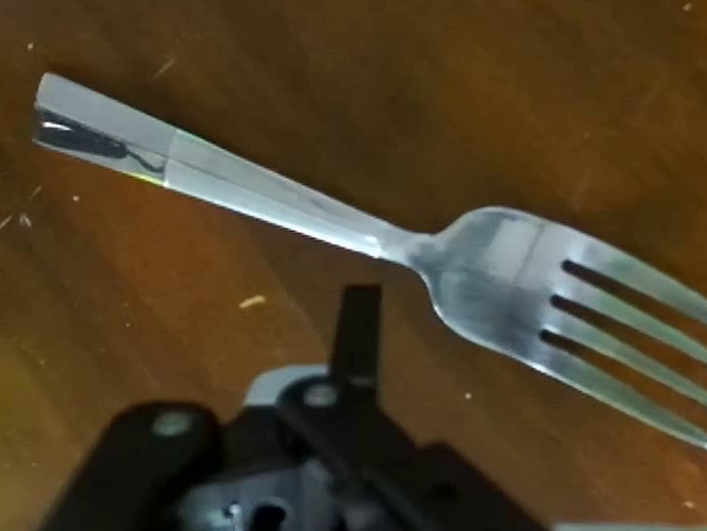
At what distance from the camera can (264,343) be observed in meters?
0.21

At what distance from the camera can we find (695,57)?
0.16 meters

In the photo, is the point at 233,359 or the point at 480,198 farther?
the point at 233,359

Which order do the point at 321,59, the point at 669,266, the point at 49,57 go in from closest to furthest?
the point at 669,266 → the point at 321,59 → the point at 49,57

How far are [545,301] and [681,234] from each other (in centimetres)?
2.8

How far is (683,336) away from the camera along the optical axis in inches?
6.25

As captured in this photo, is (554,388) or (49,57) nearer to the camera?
(554,388)

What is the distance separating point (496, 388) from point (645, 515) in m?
0.04

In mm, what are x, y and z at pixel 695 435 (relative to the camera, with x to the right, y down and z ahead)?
(61, 30, 158)

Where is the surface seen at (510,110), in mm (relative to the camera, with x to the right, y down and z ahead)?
(31, -30, 174)

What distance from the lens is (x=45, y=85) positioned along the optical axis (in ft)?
0.78

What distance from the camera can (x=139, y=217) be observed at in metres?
0.22

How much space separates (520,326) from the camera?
0.17 metres

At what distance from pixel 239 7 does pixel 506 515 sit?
5.88 inches

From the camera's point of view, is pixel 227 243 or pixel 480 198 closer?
pixel 480 198

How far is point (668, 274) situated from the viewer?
0.16 m

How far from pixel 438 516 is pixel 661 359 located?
86mm

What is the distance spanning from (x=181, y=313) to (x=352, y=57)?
2.92 inches

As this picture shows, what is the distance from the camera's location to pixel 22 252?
245 mm

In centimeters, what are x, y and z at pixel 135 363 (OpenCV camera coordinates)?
(-5.3, 2.4, 22.6)

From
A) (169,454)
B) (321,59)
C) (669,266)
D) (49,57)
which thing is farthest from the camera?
(49,57)

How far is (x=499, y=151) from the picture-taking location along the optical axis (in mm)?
176

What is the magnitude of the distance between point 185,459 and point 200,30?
0.431 feet
